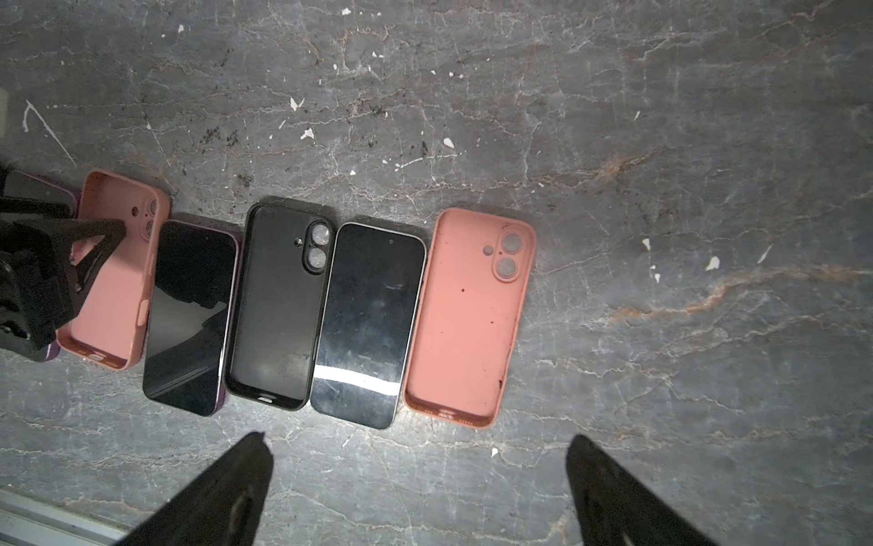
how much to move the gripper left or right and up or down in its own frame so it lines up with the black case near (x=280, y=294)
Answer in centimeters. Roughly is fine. 12 centimeters left, 4 centimeters down
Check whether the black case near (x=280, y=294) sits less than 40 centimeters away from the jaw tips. yep
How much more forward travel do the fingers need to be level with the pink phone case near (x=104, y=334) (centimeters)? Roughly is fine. 15 centimeters
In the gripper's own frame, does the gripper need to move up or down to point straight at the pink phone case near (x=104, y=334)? down
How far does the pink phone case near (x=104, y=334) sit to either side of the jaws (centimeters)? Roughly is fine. 28 centimeters left
